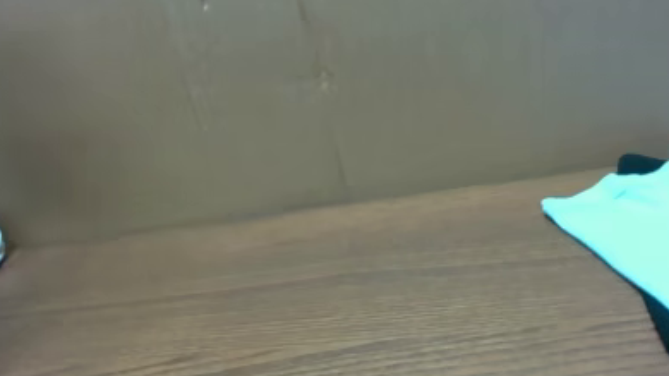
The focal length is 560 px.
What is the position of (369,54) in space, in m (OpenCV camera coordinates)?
(0.037, -0.140, 0.595)

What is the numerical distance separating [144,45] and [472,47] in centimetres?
34.9

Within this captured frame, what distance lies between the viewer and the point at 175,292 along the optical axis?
1.785ft

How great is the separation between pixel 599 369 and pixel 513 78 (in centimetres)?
33.8

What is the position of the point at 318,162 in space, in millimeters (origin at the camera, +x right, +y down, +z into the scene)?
(-19, -29, 650)

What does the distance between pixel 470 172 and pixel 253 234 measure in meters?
0.26

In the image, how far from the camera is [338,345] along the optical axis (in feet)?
1.35

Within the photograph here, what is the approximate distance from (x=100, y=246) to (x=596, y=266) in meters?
0.56

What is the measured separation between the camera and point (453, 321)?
41.1 cm

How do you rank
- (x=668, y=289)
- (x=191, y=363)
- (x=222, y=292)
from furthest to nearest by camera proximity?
(x=222, y=292)
(x=191, y=363)
(x=668, y=289)

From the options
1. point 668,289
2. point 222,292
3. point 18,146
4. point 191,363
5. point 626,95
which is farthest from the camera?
point 18,146

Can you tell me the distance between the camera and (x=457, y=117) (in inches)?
24.04

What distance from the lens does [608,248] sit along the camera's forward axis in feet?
1.47

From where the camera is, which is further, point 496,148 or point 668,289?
point 496,148

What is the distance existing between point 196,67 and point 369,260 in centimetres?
28.7

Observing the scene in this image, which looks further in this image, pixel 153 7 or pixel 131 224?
pixel 131 224

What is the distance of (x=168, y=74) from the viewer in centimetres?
62.2

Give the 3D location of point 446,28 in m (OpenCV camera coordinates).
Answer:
(0.114, -0.162, 0.575)

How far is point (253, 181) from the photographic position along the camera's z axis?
665 mm

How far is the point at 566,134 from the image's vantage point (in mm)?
604

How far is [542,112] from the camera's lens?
23.55 inches

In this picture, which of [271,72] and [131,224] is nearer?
[271,72]

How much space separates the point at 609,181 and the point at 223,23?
42.1cm
